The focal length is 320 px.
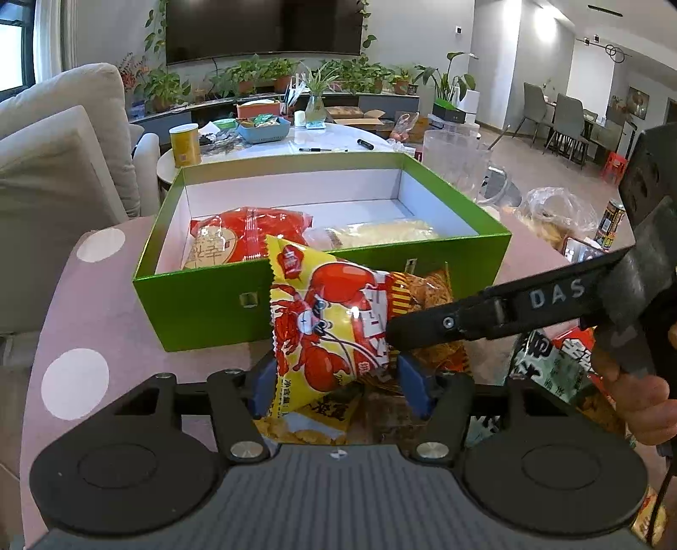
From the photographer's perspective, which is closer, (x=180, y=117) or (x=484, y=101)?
(x=180, y=117)

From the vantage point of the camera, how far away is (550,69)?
3.159 m

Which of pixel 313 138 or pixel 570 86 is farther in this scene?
pixel 570 86

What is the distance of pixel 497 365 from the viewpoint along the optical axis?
216mm

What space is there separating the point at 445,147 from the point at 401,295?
243 mm

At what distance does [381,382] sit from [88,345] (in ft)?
0.783

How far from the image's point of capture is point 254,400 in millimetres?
93

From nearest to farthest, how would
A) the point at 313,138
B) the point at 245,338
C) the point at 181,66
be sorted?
the point at 245,338, the point at 313,138, the point at 181,66

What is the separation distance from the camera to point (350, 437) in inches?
6.24

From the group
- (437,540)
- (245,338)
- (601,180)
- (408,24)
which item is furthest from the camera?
(601,180)

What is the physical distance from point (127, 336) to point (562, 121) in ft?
14.932

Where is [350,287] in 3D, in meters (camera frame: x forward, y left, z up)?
(0.150, -0.005, -0.001)

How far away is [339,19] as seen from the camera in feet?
6.378

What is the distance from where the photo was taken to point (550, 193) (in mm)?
523

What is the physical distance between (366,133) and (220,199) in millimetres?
932

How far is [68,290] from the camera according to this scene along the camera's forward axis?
0.248m

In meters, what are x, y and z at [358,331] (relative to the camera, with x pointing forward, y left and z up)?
(0.146, -0.008, -0.022)

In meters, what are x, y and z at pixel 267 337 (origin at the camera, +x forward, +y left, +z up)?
(0.229, 0.054, -0.039)

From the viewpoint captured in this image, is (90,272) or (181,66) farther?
(181,66)

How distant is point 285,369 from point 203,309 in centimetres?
9.5

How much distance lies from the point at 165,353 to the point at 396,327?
0.172 meters

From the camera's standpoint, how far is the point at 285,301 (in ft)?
0.462

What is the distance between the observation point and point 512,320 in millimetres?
107
